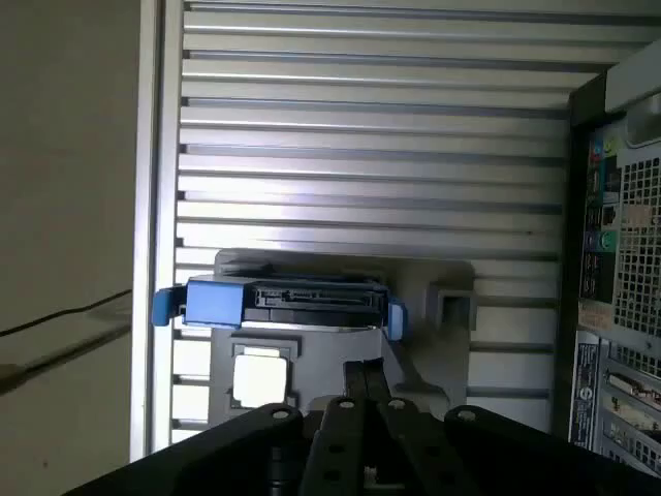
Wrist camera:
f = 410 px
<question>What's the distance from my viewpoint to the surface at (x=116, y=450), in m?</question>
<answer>roughly 1.160 m</answer>
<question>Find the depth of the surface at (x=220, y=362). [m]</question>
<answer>roughly 0.343 m</answer>
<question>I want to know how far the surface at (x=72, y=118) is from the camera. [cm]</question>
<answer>roughly 115.0 cm</answer>
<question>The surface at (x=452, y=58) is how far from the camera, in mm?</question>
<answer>roughly 343 mm</answer>
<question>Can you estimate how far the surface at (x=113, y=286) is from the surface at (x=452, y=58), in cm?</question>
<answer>roughly 110.7 cm</answer>
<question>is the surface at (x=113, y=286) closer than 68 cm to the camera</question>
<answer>no</answer>
